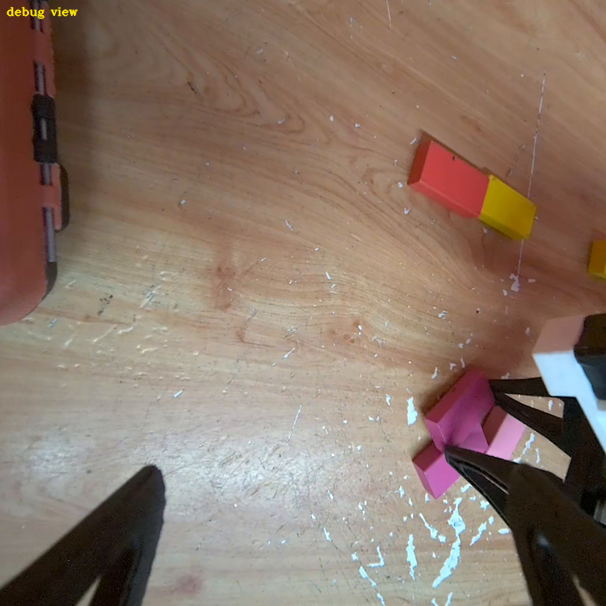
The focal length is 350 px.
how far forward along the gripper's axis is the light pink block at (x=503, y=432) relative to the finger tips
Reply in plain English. Still 13.9 cm.
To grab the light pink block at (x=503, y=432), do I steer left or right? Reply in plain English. Pretty sure it's right.
